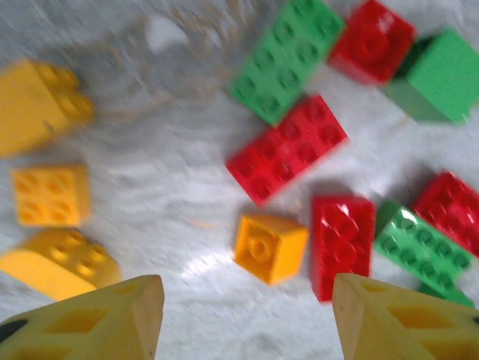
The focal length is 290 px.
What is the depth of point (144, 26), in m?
0.159
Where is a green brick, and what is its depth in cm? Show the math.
Pixel: (307, 29)
Endpoints: (261, 40), (311, 73)
Size in pixels = sqrt((311 - 261)^2 + (73 - 40)^2) = 60 px
True size ≈ 3.1 cm
Distance = focal length * true size / size in pixels = 290 * 3.1 / 60 = 15.0 cm
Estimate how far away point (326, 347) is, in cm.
21.6
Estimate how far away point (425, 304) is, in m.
0.069
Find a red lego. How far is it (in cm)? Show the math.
Pixel: (310, 131)
Endpoints: (239, 183), (332, 114)
Size in pixels = sqrt((332 - 239)^2 + (183 - 114)^2) = 116 px
True size ≈ 6.3 cm
Distance = focal length * true size / size in pixels = 290 * 6.3 / 116 = 15.8 cm
